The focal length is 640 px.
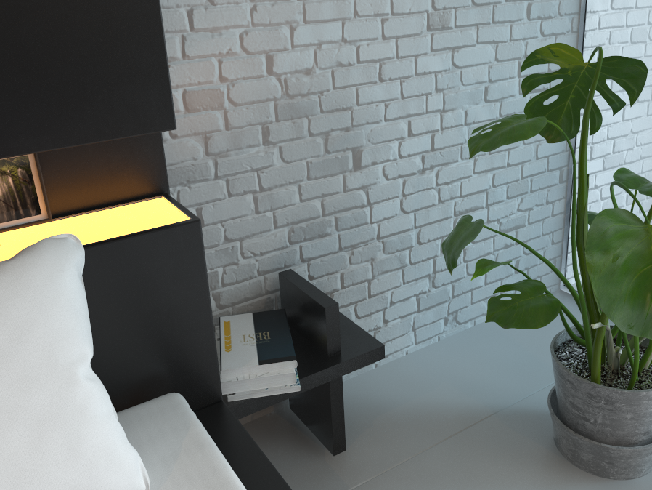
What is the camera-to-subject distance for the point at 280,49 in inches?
63.0

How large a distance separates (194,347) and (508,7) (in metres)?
1.40

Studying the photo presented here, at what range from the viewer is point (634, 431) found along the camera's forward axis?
1.58m

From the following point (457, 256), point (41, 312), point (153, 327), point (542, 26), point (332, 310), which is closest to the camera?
point (41, 312)

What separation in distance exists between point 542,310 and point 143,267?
0.96 meters

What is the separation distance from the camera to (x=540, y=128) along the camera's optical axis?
126cm

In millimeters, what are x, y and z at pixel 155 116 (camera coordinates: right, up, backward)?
(-348, 262, -1300)

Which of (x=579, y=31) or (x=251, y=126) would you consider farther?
(x=579, y=31)

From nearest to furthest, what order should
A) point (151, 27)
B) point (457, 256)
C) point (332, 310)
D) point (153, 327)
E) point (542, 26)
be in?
point (151, 27) → point (153, 327) → point (457, 256) → point (332, 310) → point (542, 26)

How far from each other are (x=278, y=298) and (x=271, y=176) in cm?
36

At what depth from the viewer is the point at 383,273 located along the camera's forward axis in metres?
2.03

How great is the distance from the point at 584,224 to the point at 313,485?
93cm

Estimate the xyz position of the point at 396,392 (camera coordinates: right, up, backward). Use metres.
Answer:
(0.22, -0.45, -2.01)

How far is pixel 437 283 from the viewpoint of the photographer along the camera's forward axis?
7.14ft

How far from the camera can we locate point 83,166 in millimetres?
1367

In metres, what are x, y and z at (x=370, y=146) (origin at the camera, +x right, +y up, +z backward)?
(0.13, 0.29, -1.85)

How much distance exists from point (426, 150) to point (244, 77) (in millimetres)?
660

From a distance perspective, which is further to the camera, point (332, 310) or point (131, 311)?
point (332, 310)

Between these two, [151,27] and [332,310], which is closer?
[151,27]

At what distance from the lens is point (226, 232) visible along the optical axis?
1.69 m

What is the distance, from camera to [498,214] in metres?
2.23

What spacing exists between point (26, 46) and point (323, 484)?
123 cm

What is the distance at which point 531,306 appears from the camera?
1.61m
